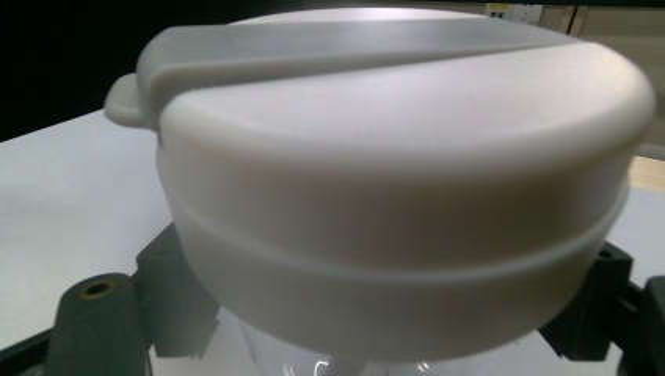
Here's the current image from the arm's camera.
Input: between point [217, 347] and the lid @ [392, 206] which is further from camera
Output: point [217, 347]
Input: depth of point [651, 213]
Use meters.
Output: 0.239
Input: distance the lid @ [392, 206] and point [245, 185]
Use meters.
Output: 0.021
